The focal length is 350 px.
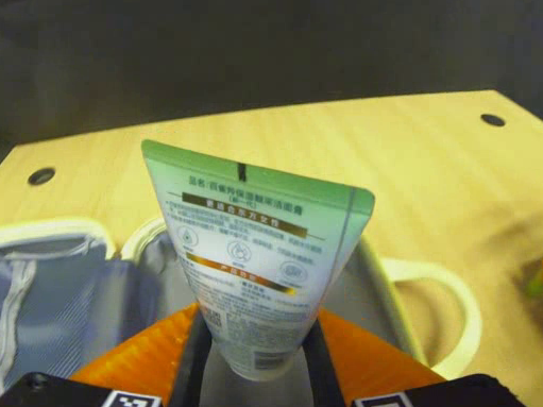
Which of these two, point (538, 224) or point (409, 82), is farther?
point (409, 82)

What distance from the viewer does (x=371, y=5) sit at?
44.3 cm

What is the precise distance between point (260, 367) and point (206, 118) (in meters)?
0.517

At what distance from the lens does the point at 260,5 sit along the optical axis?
1.382ft

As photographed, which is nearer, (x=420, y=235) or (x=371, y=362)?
(x=371, y=362)

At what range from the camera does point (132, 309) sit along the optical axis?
0.237 meters

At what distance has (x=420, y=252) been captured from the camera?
331mm

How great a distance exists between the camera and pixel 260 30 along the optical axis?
45.7 cm

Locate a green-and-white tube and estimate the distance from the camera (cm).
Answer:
(255,259), 8.2 cm

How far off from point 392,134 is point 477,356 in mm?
401

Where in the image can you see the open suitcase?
[26,307]

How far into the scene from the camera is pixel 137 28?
0.410m

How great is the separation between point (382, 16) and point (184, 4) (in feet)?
1.054

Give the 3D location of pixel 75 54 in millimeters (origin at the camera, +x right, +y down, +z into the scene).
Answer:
(-307, -255, 418)

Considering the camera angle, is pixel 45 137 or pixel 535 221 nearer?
pixel 535 221

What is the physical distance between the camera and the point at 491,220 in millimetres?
356

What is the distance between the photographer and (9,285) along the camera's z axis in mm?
268

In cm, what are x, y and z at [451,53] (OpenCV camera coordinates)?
(36.1, -32.1, 54.0)

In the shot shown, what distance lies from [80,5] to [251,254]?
50.8cm
